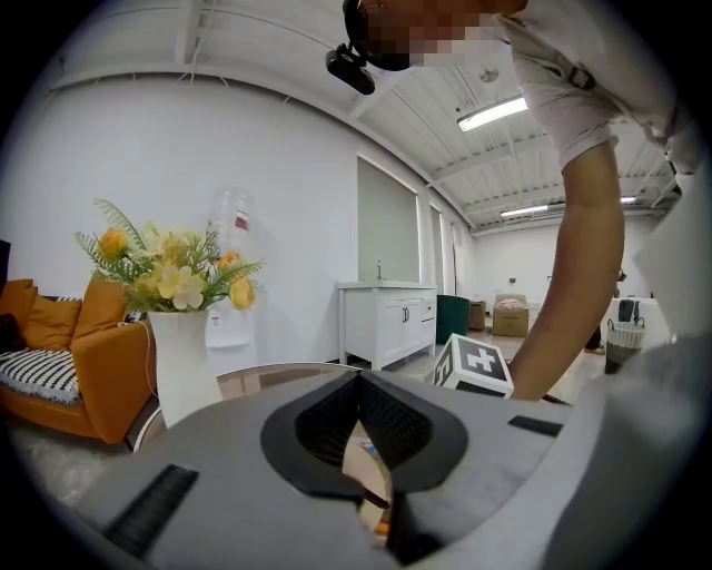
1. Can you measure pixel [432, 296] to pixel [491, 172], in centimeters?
292.6
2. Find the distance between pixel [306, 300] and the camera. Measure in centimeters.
135.5
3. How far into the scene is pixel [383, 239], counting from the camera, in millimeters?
2130
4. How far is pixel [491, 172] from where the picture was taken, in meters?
2.315
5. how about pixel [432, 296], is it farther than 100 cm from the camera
yep
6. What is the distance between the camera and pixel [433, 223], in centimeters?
322.0
